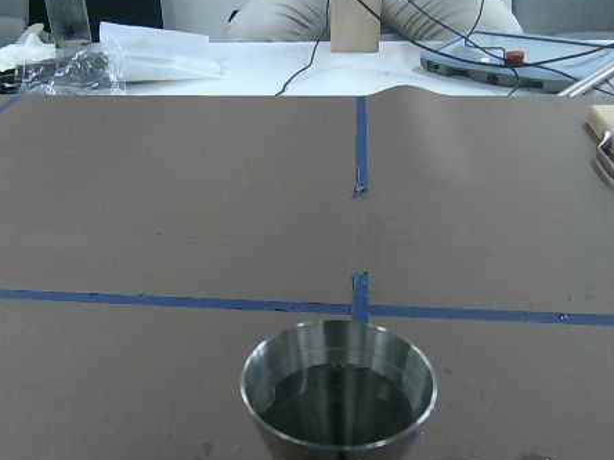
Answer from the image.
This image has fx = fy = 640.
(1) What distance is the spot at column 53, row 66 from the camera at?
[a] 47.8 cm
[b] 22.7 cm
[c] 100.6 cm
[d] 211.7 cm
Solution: c
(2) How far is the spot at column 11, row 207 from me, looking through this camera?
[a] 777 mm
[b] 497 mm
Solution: b
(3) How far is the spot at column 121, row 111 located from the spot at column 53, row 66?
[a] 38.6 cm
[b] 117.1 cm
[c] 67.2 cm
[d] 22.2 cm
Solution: a
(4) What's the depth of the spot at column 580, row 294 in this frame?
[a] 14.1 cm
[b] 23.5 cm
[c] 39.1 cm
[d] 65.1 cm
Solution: c
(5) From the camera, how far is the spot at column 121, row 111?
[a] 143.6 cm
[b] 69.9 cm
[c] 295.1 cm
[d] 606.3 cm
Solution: b
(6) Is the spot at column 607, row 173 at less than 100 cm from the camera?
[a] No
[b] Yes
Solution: b
